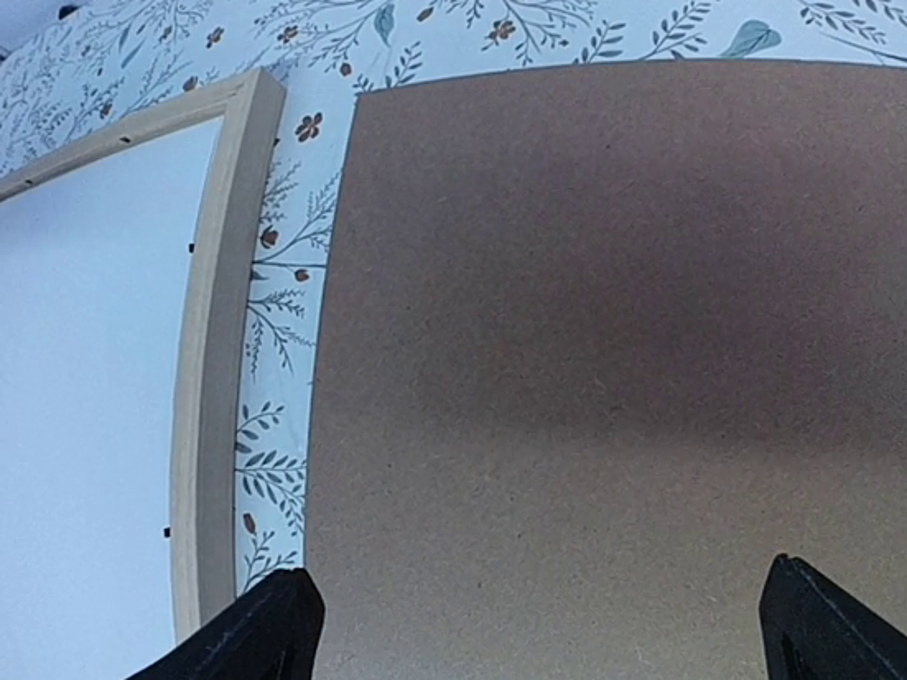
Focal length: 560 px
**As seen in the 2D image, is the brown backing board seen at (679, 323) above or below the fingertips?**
above

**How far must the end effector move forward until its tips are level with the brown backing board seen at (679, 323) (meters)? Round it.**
about 0.11 m

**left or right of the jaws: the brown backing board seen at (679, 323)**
right

